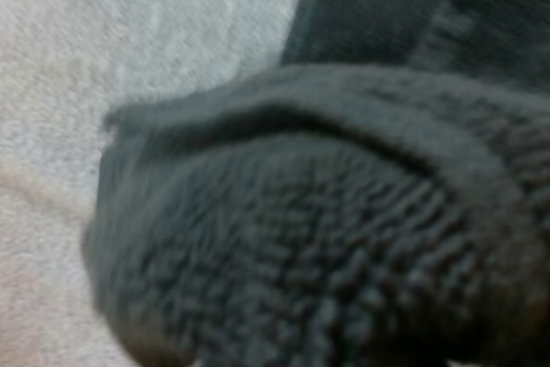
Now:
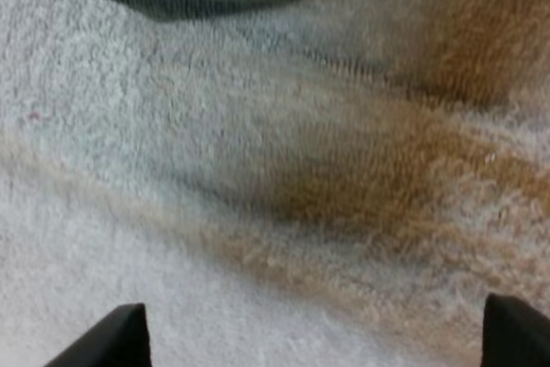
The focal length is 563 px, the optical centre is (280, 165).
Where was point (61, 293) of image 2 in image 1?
out of view
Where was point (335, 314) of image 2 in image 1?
out of view
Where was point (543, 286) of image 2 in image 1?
out of view
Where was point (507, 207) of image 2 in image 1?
out of view
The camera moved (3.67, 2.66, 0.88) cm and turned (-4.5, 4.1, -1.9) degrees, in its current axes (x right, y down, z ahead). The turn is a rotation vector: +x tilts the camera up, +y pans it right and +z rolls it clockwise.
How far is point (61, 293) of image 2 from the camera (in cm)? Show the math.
Match in image 1: out of view, so can't triangulate
Depth ~ 26.2 cm
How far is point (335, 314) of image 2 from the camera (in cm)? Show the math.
Match in image 1: out of view, so can't triangulate
Depth ~ 24.4 cm
